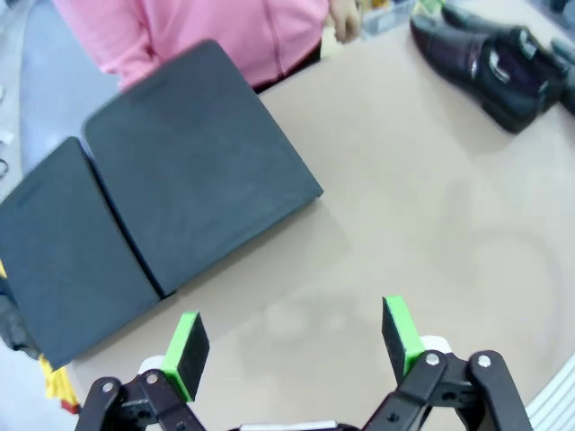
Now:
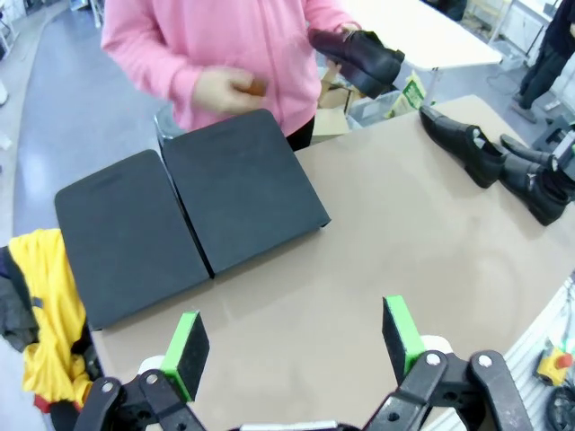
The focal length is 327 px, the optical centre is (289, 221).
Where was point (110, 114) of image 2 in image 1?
[105, 79]
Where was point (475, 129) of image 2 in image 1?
[522, 32]
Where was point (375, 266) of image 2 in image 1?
[401, 247]
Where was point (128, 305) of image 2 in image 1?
[79, 344]
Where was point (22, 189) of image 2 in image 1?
hidden
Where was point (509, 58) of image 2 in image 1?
out of view
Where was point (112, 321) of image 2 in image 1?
[68, 362]
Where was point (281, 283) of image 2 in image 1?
[267, 287]
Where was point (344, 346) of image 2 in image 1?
[359, 370]
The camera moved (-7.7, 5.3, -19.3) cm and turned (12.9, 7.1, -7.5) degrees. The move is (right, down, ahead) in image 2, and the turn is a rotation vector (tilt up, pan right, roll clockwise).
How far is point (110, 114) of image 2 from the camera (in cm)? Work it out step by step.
Same point in image 1: (105, 79)
Lens distortion: too large to triangulate
Estimated depth ≈ 210.8 cm
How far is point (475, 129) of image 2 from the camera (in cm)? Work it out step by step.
Same point in image 1: (522, 32)
Lens distortion: too large to triangulate
Estimated depth ≈ 66.3 cm
